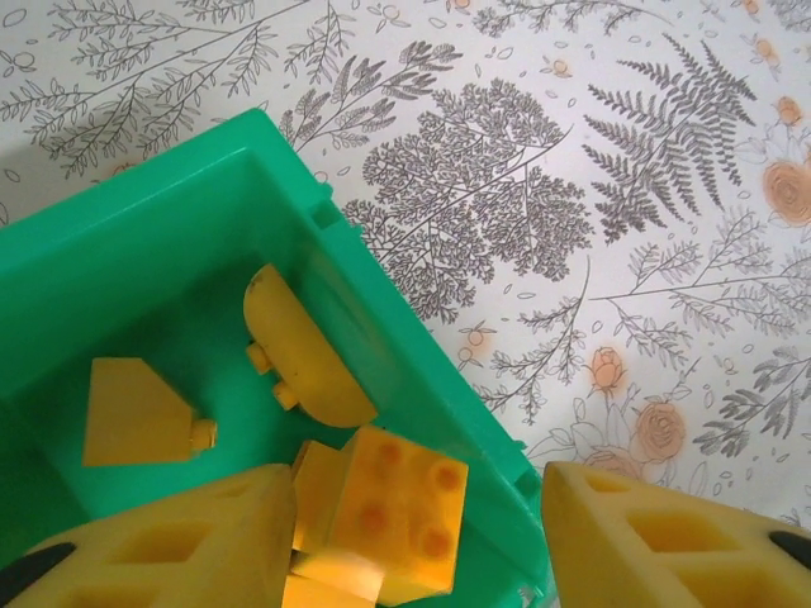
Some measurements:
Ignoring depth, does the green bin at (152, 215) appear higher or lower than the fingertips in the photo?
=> higher
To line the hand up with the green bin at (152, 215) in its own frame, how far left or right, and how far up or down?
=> 6.7 cm to the left, then 3.8 cm up
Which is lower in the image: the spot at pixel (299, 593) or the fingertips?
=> the spot at pixel (299, 593)
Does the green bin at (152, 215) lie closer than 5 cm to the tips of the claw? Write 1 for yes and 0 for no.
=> 0
